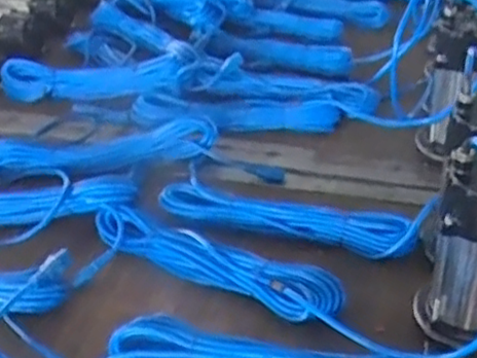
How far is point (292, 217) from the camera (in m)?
0.95
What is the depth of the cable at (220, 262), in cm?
90.0
